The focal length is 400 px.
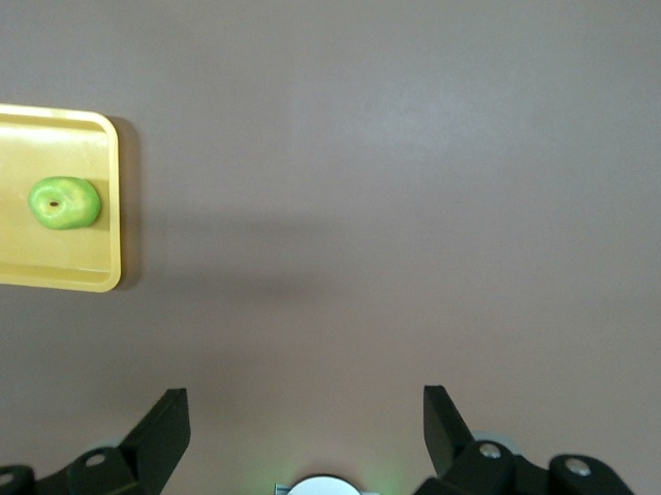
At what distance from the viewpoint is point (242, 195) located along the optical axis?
0.592 metres

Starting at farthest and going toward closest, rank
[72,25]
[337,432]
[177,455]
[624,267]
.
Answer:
[337,432] → [624,267] → [72,25] → [177,455]

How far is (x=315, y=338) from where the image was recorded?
63.4cm

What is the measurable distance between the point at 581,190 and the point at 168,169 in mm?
601

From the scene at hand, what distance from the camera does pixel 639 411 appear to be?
0.637m

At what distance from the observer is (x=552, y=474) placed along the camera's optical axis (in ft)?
0.318

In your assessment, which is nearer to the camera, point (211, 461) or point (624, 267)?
point (624, 267)

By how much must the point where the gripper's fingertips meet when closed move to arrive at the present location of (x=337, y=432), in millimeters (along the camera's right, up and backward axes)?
(18, -249, -504)

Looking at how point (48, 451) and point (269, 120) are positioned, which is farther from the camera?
point (48, 451)

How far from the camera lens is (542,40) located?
0.531 m

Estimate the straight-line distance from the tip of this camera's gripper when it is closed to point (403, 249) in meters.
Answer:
0.453

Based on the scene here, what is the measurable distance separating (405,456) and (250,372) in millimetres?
298

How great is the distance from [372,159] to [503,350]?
0.361m

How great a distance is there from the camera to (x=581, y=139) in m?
0.554

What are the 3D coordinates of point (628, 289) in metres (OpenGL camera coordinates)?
(0.445, -0.061, -0.596)

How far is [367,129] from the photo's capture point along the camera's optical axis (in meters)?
0.564

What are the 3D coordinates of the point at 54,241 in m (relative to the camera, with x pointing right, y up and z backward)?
(-0.435, 0.011, -0.617)

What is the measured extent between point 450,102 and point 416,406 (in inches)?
18.64

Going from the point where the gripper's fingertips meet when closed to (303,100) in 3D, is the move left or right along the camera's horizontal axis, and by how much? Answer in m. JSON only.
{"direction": "left", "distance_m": 0.031}

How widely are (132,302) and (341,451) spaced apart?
1.391 feet

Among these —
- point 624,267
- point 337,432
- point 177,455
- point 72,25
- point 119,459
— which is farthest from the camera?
point 337,432

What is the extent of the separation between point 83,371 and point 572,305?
2.614 feet

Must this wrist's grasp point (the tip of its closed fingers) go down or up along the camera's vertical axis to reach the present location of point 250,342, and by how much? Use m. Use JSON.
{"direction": "down", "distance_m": 0.091}

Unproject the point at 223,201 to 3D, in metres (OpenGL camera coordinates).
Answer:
(-0.163, 0.071, -0.595)

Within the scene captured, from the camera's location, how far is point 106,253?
617mm

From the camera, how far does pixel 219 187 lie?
1.939ft

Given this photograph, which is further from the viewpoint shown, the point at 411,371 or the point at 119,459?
the point at 411,371
